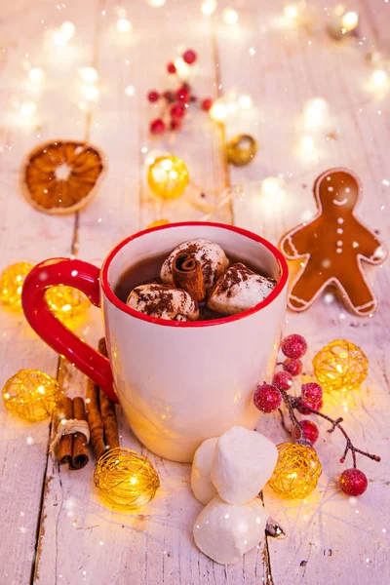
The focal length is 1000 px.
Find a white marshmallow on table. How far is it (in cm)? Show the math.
Position in the image: (229, 529)
Endpoints: (195, 542), (267, 514)
Apparent span = √((267 − 195)² + (542 − 514)²) = 77 px
Physical span ≈ 3.3 cm
Depth = focal length × physical span / apparent span = 1000 × 3.3 / 77 = 42.9 cm
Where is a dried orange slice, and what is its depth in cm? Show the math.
Position in the image: (61, 175)
Endpoints: (22, 193), (104, 157)
Apparent span = √((104 − 22)² + (193 − 157)²) = 90 px
Physical span ≈ 5.9 cm
Depth = focal length × physical span / apparent span = 1000 × 5.9 / 90 = 65.6 cm
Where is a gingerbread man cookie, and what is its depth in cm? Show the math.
Position in the image: (334, 247)
Endpoints: (336, 169), (350, 309)
Apparent span = √((350 − 336)² + (309 − 169)²) = 141 px
Physical span ≈ 7.9 cm
Depth = focal length × physical span / apparent span = 1000 × 7.9 / 141 = 56.0 cm
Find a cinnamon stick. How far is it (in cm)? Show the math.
Position in the image: (107, 409)
Endpoints: (100, 339), (111, 448)
Apparent span = √((111 − 100)² + (448 − 339)²) = 110 px
Physical span ≈ 5.3 cm
Depth = focal length × physical span / apparent span = 1000 × 5.3 / 110 = 48.2 cm
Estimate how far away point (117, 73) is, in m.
0.81
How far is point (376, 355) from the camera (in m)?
0.54
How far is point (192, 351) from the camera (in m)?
0.42
